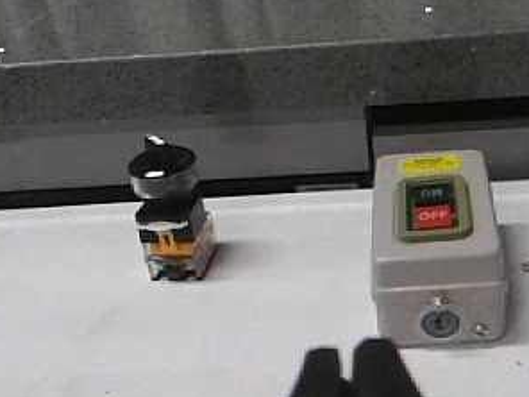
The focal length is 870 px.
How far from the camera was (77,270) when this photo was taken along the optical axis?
1.642 ft

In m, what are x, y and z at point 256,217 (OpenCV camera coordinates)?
(-0.005, 0.011, 0.522)

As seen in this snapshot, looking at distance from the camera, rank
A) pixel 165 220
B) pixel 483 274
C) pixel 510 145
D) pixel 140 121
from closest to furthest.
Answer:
pixel 483 274 < pixel 165 220 < pixel 510 145 < pixel 140 121

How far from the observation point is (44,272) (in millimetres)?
504

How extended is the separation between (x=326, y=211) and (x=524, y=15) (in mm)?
159

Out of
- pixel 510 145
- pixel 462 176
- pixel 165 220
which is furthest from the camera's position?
pixel 510 145

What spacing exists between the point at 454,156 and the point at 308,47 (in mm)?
108

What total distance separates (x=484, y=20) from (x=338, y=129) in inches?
4.17

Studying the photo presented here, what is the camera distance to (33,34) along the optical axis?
576 millimetres

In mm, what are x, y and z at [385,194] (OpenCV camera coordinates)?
(58, -2, 418)

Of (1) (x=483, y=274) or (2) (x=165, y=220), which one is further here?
(2) (x=165, y=220)

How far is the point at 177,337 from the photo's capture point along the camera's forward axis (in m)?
0.430

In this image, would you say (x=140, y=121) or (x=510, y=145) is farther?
(x=140, y=121)

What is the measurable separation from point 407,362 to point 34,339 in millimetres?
187

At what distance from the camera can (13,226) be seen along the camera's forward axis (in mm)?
562

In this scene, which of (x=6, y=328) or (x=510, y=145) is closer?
(x=6, y=328)

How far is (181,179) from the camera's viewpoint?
44.4 cm

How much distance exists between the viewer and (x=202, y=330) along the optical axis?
1.417ft

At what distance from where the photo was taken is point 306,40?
0.490 m

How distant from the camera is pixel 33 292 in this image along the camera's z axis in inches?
19.16

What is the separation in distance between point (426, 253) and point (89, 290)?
197 mm

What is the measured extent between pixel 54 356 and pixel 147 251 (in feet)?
0.226

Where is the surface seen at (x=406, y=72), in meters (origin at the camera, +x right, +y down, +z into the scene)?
(0.078, -0.070, 0.477)
